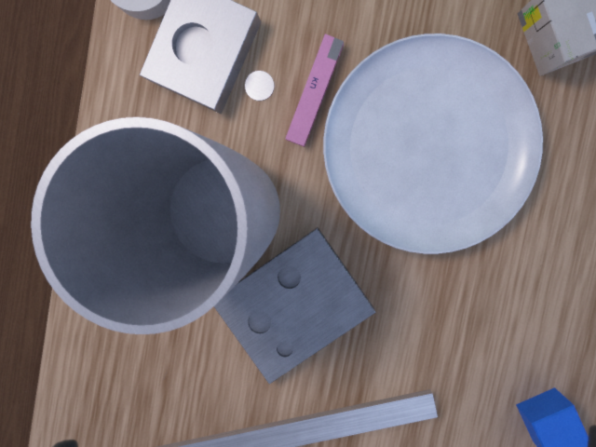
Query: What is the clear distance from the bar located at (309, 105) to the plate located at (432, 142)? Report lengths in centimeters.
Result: 1
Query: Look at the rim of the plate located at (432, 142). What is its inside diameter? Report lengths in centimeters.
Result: 16
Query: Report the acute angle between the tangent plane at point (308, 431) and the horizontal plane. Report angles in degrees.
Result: 0
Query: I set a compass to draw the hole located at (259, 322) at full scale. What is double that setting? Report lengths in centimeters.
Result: 2
